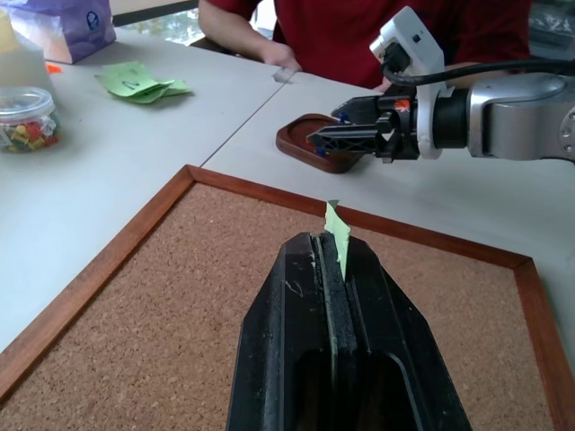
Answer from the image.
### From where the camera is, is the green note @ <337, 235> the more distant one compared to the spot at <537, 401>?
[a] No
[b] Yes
[a] No

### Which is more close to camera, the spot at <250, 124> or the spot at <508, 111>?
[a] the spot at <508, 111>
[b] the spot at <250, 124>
[a] the spot at <508, 111>

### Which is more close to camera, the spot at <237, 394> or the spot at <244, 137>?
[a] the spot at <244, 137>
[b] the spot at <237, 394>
[b] the spot at <237, 394>

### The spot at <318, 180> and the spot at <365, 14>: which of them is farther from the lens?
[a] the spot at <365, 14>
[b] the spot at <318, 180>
[a] the spot at <365, 14>

